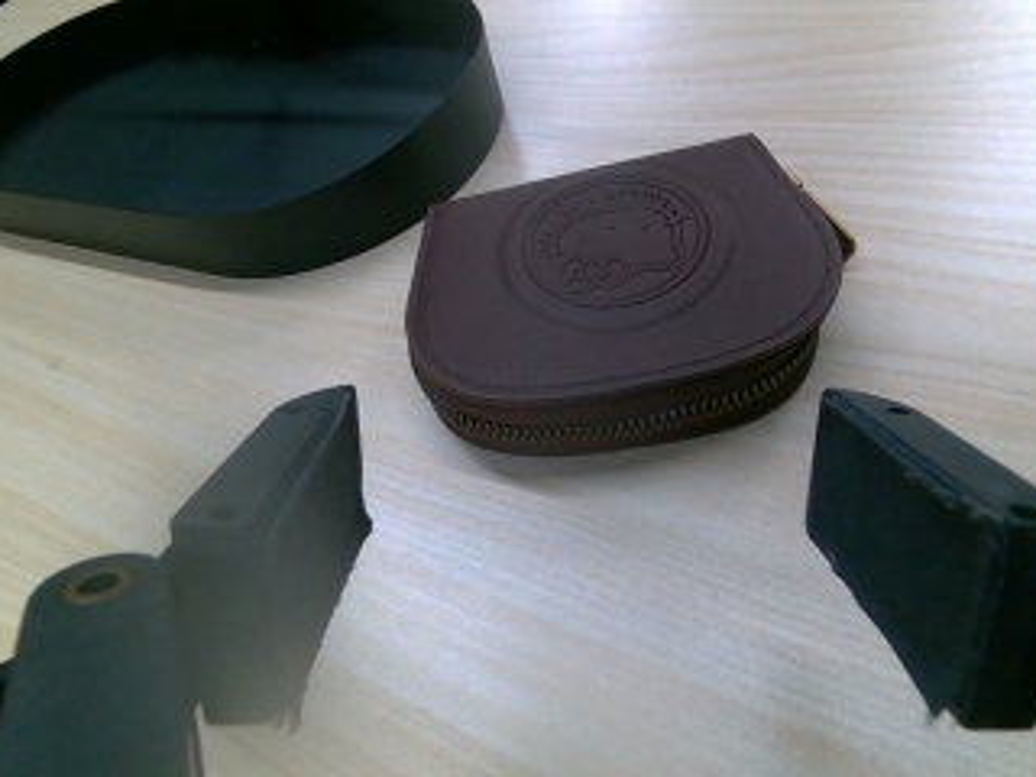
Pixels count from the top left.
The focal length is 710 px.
Operator: Give me the direct distance from the brown zip pouch at pixel (626, 283) to the dark oval tray at pixel (225, 140). Answer in centimetres. Just the number.
Robot: 23.0
Operator: Estimate how far from the lens the dark oval tray is. Answer in centimetres. Just the number.
Robot: 31.5
Operator: width of the brown zip pouch in centimetres? Just the number.
Robot: 10.5
